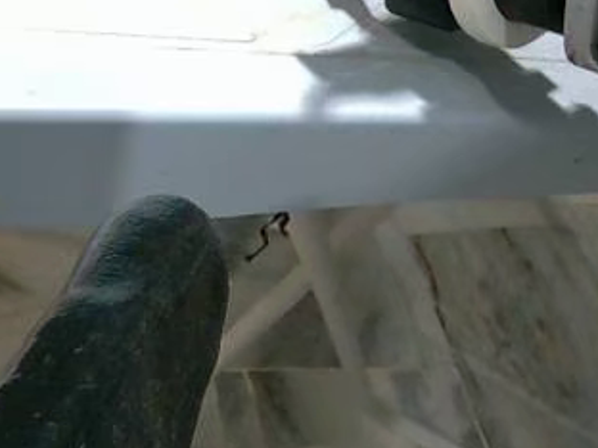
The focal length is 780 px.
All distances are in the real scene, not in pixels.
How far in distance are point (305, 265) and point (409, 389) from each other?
381mm

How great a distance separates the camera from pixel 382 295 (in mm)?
1104

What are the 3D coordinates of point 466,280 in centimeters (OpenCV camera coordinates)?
(25.6, 8.7, 116.4)

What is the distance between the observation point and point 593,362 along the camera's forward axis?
1.12 meters

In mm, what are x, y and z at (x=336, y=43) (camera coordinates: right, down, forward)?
(13, -59, 254)

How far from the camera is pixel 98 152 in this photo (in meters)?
0.21

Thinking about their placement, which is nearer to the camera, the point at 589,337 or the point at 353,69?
the point at 353,69

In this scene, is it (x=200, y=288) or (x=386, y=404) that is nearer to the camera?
(x=200, y=288)

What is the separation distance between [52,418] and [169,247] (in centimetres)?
3.1

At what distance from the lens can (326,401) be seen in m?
0.97

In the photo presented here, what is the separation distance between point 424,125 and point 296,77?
1.65 inches

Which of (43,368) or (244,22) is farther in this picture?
(244,22)

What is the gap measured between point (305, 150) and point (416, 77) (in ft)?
0.17

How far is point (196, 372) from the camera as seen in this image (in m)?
0.09

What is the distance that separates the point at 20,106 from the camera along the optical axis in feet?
0.66

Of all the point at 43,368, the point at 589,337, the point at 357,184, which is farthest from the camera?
the point at 589,337

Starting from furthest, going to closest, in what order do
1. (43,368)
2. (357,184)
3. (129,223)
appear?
(357,184) → (129,223) → (43,368)

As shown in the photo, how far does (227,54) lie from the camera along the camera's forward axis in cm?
23.6

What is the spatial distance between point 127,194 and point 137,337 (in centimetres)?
14.9

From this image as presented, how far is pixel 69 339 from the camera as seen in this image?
70mm

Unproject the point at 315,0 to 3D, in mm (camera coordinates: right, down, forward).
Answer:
(6, -77, 268)

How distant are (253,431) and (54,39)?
2.525ft

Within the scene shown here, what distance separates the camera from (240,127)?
21.9 centimetres
